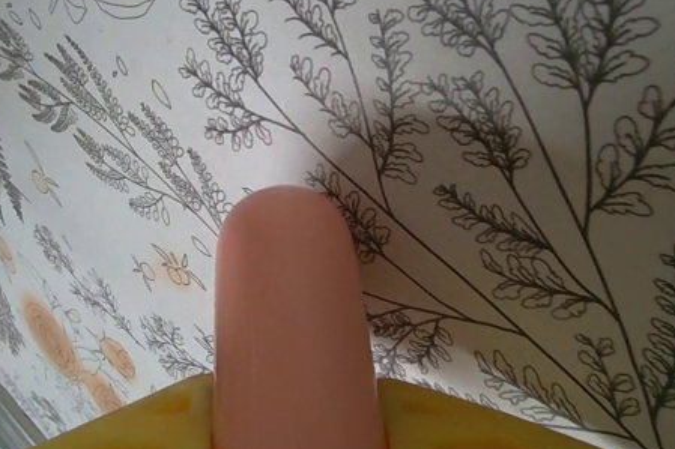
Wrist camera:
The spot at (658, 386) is 0 mm above the table.
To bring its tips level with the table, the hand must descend 23 mm.
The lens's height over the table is 73 mm.
